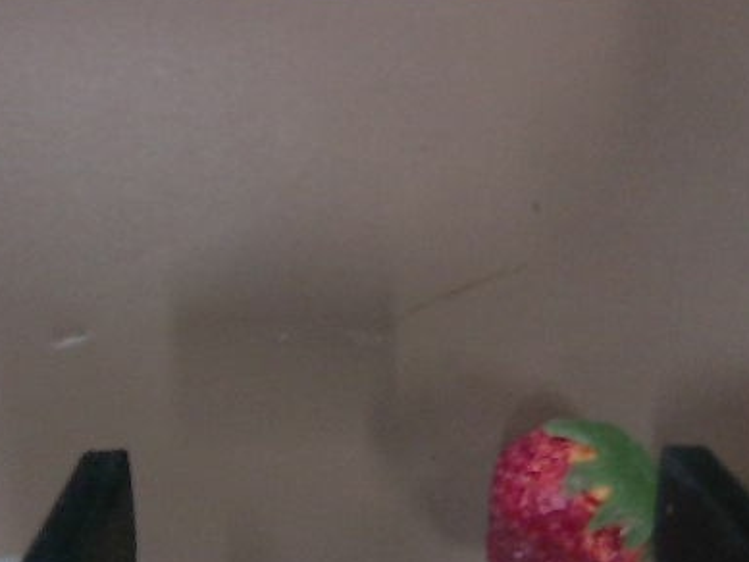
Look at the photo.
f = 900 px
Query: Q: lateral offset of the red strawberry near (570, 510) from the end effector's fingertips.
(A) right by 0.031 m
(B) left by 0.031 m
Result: A
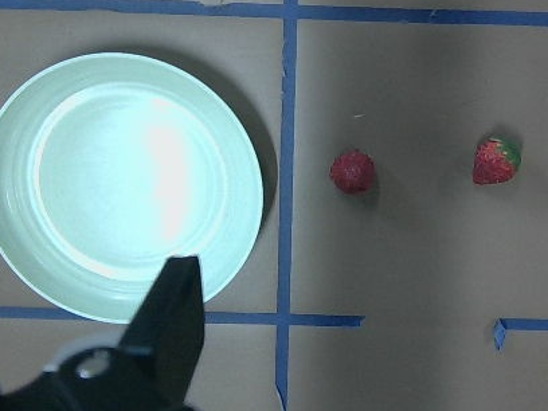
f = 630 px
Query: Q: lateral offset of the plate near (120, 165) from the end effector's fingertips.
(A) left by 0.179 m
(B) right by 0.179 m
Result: A
